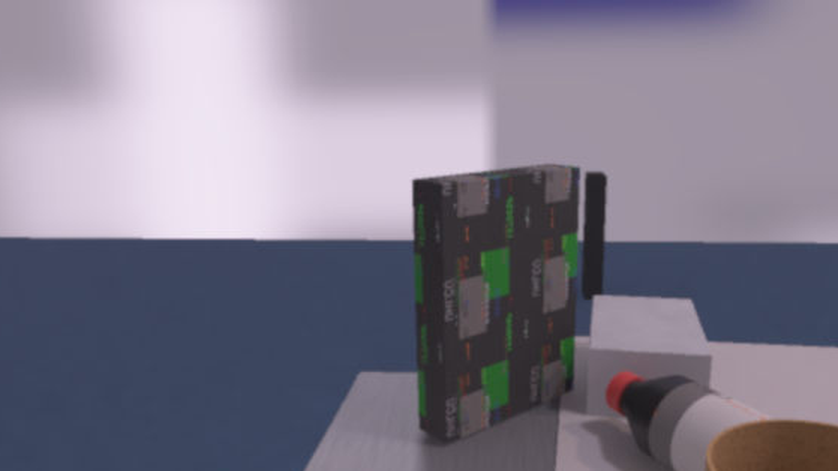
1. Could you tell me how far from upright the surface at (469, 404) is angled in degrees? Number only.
0
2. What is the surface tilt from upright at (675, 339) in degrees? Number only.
90
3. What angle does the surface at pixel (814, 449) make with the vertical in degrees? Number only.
0
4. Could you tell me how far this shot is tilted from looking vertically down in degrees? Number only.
79
